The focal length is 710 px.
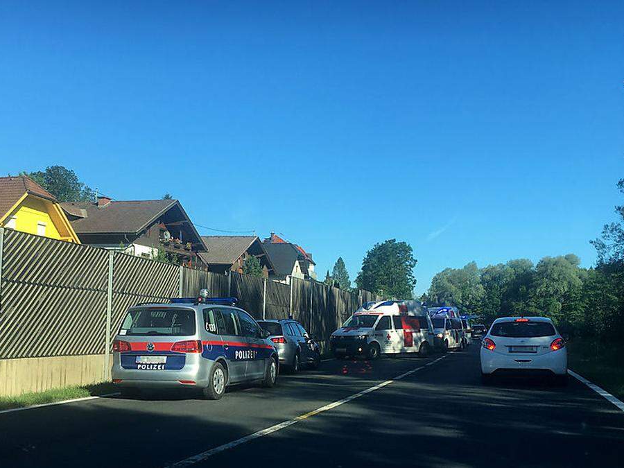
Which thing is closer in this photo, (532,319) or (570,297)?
(532,319)

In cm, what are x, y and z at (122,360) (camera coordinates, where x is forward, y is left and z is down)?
(1214, 329, 220)

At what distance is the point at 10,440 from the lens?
26.2 feet

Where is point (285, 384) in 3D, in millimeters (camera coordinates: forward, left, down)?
(16239, 616, 3450)

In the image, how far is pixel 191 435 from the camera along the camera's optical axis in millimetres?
8597

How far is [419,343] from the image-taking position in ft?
96.9

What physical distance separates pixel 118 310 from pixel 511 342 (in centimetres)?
895

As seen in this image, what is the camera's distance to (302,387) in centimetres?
1525

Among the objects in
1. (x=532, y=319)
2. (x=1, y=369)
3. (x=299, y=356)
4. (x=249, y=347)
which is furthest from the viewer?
(x=299, y=356)

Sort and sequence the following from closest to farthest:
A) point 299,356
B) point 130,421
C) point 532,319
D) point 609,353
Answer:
point 130,421, point 532,319, point 299,356, point 609,353

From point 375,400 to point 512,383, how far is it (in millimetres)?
5537

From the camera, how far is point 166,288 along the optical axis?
59.9ft

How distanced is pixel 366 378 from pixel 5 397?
8.88m

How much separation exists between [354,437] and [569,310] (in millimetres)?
65125

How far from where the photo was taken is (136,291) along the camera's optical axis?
55.3 feet

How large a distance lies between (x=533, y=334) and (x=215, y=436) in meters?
9.95

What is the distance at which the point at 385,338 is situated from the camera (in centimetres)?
2777

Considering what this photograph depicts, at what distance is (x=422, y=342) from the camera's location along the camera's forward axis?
97.7ft

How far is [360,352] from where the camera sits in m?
26.3

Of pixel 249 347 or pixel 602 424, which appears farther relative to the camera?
pixel 249 347

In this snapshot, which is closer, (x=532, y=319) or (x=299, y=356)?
(x=532, y=319)

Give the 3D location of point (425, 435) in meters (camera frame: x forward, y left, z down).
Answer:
(8.93, -1.41, 2.51)

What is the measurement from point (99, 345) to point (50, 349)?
70.3 inches
